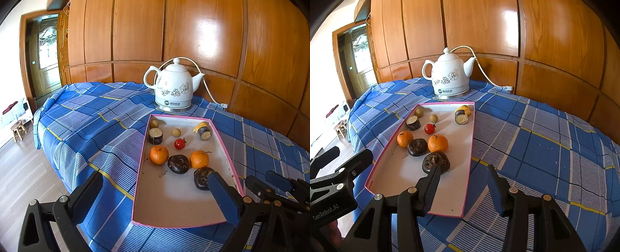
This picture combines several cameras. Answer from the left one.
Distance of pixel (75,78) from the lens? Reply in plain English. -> Maybe 1080 mm.
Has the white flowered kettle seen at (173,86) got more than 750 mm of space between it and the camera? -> No.
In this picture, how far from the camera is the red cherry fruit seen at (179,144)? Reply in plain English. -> About 286 mm.
